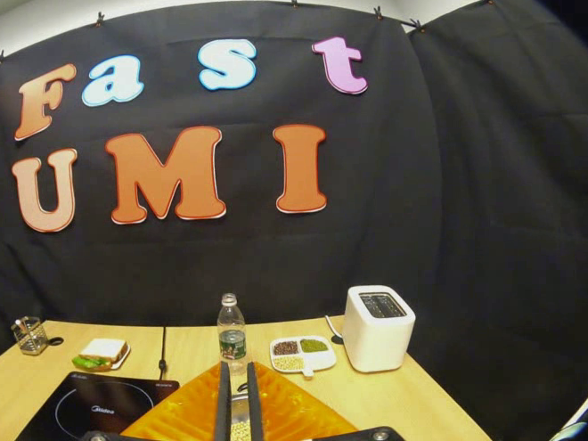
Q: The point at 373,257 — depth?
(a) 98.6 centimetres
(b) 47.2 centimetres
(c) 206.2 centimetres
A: a
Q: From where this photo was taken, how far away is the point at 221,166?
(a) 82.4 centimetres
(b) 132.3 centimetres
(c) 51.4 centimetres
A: a
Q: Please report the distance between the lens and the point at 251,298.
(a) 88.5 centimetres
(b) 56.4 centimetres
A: a
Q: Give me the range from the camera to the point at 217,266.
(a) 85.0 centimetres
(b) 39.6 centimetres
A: a
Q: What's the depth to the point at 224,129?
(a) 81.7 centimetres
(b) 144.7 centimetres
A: a
